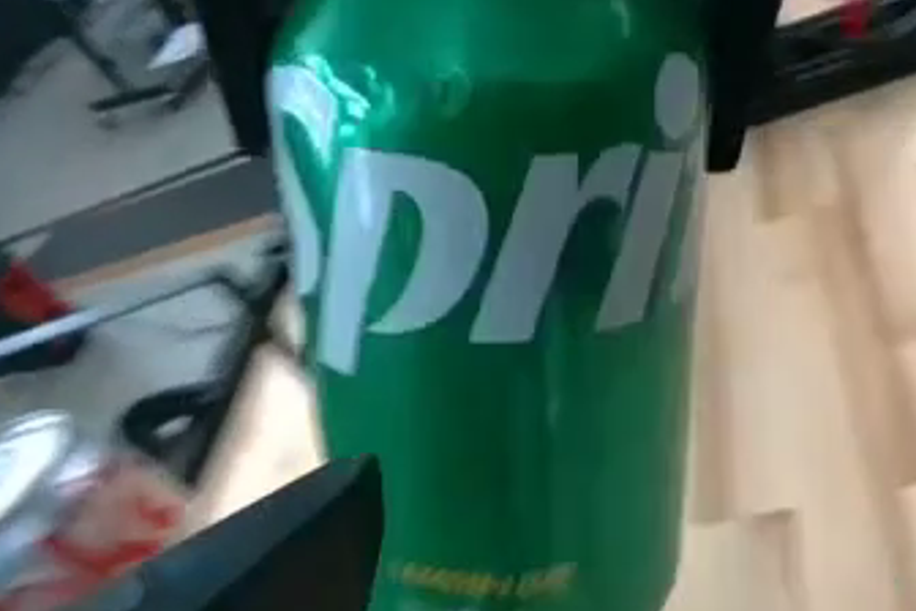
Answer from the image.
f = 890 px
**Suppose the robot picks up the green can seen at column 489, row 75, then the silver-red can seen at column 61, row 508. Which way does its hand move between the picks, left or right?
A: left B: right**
A

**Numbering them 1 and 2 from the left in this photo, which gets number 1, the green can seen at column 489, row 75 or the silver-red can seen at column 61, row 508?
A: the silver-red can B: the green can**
A

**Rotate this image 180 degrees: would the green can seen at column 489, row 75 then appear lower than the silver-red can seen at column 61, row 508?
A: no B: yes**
B

